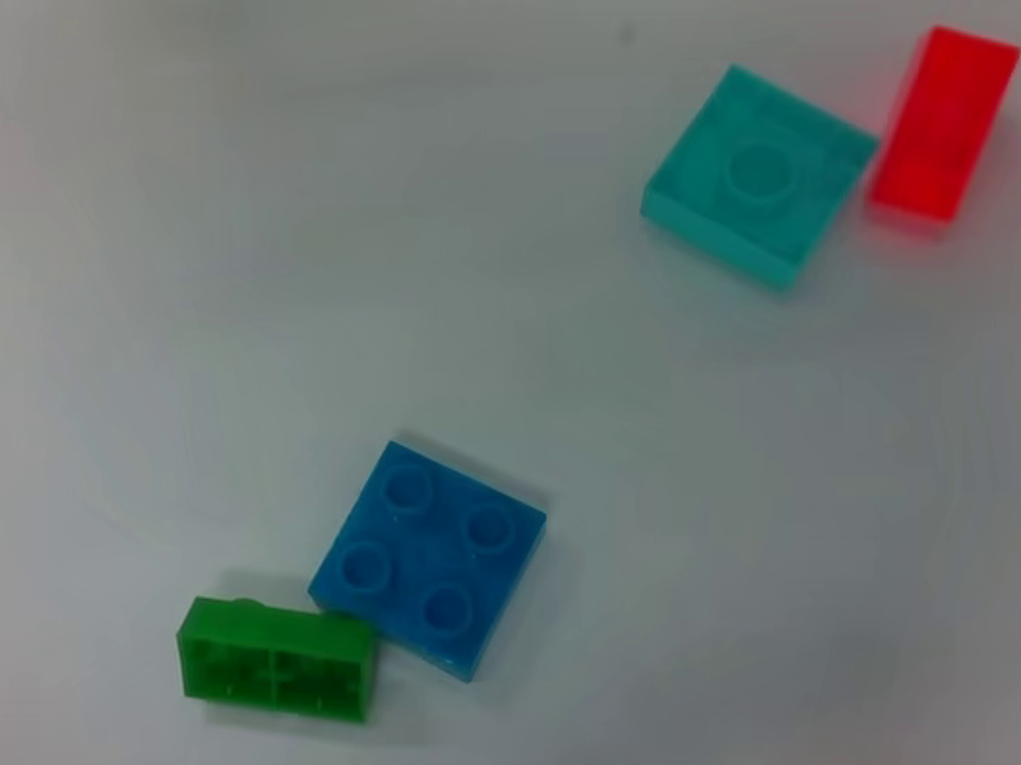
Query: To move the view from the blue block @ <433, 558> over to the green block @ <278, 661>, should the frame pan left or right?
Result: left
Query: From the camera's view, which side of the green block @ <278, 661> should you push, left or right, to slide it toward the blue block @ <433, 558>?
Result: left
